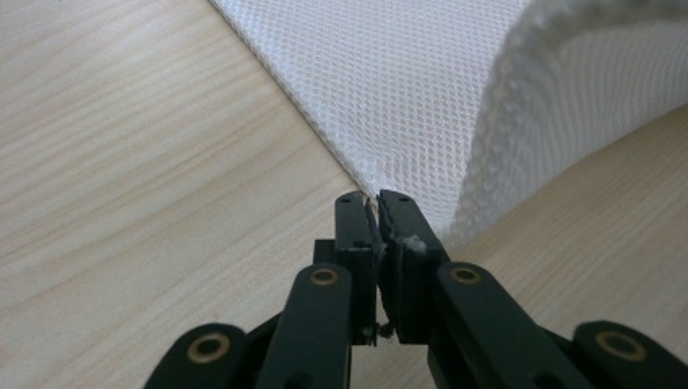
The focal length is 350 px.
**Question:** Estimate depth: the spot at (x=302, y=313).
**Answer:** Close to 0.059 m.

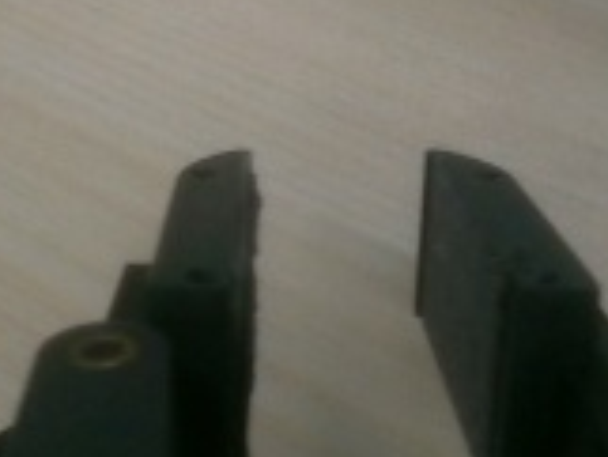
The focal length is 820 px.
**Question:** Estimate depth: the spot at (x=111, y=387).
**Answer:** Close to 0.067 m.

